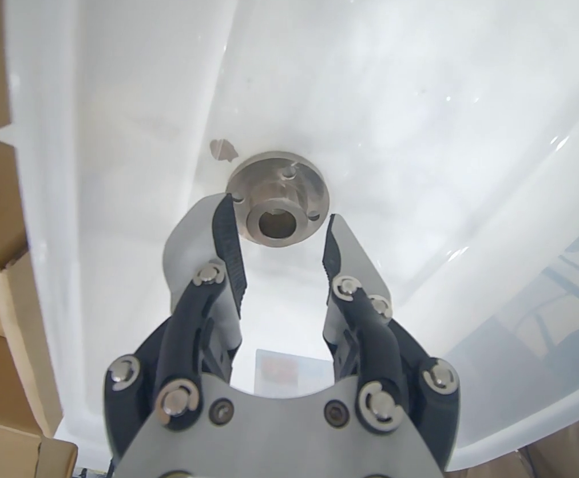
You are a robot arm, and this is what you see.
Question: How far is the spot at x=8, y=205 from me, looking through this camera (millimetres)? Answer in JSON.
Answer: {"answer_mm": 94}

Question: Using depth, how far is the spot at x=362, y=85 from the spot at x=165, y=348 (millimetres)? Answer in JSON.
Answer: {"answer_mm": 124}

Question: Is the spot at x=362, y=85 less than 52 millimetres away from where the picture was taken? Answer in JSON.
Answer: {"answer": false}

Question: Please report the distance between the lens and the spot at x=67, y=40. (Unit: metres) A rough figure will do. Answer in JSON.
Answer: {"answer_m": 0.09}

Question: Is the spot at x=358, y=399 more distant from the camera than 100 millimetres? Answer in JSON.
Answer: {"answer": false}

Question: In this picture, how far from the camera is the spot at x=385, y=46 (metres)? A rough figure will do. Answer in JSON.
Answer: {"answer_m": 0.11}

